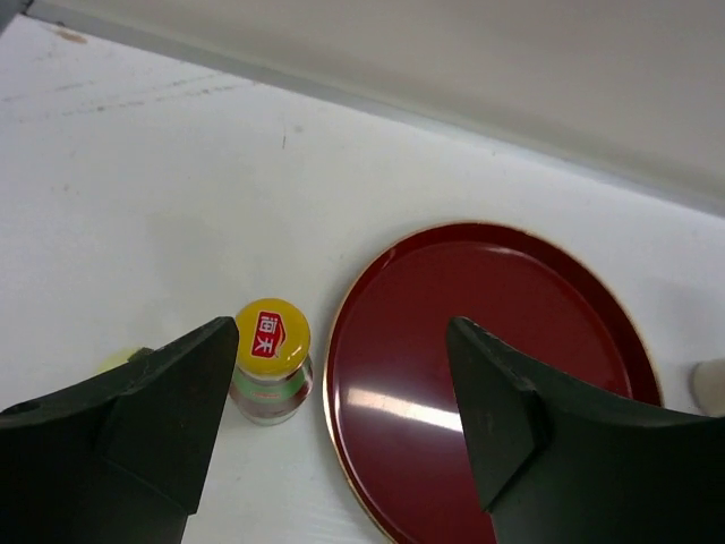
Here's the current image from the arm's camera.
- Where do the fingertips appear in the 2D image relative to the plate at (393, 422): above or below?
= above
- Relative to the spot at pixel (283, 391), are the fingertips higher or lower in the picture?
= higher
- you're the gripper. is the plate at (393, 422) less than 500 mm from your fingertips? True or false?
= true
